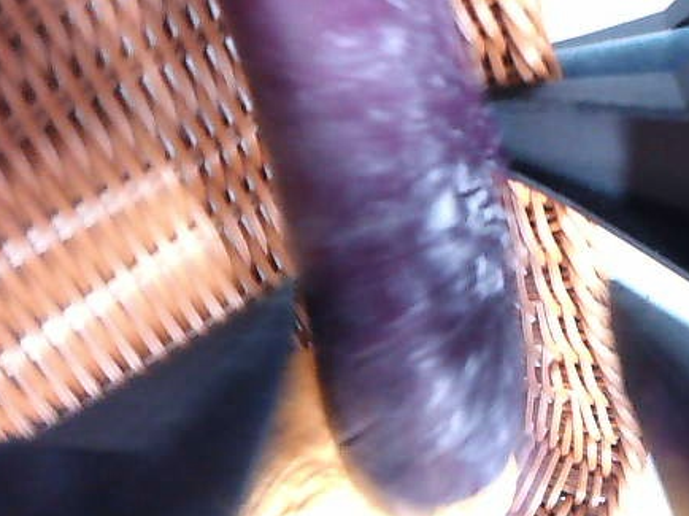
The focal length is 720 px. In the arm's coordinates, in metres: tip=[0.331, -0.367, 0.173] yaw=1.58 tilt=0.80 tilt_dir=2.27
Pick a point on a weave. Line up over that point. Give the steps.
Weave: at (237, 186)
Spot straight below the gripper: (451, 297)
Offset right in the image ≈ -0.008 m
Offset up in the image ≈ 0.026 m
Image right, in the arm's axes = (cos(yaw), sin(yaw)) = (cos(1.58), sin(1.58)) = (-0.009, 1.000)
Image up, in the arm's axes = (-sin(yaw), cos(yaw)) = (-1.000, -0.009)
Move = offset right · image right + offset up · image up = -0.008 · (-0.009, 1.000) + 0.026 · (-1.000, -0.009) = (-0.026, -0.008) m
Goal = tip + move = (0.331, -0.367) + (-0.026, -0.008) = (0.305, -0.375) m
Distance to move = √((-0.026)² + (-0.008)²) = 0.027 m
Lined up before the move (within 0.02 m)? 0.027 ≥ 0.02, so no
